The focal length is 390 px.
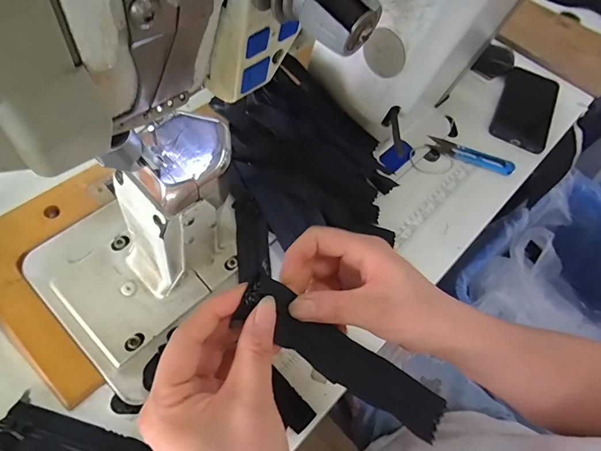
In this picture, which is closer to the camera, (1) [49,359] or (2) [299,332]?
(2) [299,332]

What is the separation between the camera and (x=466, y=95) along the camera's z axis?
62.1 centimetres

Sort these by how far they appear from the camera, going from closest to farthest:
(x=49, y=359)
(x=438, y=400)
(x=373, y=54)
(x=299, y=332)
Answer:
(x=299, y=332) → (x=438, y=400) → (x=49, y=359) → (x=373, y=54)

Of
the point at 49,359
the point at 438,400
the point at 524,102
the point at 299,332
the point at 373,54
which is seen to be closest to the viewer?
the point at 299,332

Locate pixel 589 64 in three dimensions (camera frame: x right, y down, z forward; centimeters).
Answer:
(56.3, -31.4, 75.7)

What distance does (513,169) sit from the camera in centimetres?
52.7

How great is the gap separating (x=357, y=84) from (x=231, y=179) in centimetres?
17.3

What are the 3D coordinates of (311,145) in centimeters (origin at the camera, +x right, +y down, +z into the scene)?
(1.2, -8.7, 42.2)

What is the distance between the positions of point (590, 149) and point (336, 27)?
1110mm

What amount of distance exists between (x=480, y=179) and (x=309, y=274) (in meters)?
0.344

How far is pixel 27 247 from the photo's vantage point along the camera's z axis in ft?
1.222

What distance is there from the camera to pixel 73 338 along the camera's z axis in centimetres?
35.0

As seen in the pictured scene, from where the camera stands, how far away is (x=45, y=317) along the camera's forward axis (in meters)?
0.351

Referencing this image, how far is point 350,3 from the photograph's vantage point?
4.65 inches

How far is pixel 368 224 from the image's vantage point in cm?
45.4

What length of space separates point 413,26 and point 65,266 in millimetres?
384

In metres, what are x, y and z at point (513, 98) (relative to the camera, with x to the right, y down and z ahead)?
(0.344, -0.206, 0.630)

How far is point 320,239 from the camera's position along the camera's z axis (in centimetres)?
26.9

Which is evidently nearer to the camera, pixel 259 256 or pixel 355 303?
pixel 355 303

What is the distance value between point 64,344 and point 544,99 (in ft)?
2.453

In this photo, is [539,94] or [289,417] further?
[539,94]

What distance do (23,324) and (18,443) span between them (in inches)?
3.77

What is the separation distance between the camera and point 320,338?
10.19 inches
